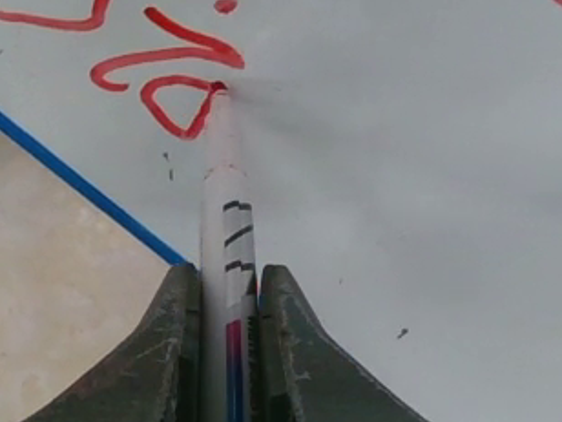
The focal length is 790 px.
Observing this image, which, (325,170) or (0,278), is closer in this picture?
(325,170)

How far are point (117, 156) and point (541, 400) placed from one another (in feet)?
0.463

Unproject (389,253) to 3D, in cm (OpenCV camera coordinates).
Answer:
(2.9, 1.1, 21.0)

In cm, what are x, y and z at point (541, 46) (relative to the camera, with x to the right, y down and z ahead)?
(5.0, -3.2, 15.1)

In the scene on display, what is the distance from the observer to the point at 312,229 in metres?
0.210

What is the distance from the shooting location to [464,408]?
25.0 cm

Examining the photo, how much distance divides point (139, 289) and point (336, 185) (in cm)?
10.2

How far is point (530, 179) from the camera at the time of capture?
0.176 meters

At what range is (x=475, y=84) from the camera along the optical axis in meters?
0.162

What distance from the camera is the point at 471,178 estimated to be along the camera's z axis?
181 mm

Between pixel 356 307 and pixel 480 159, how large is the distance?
6.9 cm

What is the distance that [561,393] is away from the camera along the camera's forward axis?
9.08 inches

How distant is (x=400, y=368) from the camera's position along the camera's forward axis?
24.2cm

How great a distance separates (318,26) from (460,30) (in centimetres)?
2.9

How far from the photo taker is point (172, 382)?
0.286 feet

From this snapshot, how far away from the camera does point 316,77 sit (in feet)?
0.565

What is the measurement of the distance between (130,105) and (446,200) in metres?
0.080

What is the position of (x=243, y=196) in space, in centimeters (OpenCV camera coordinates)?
(-0.7, -0.3, 15.1)

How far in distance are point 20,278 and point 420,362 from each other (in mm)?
130
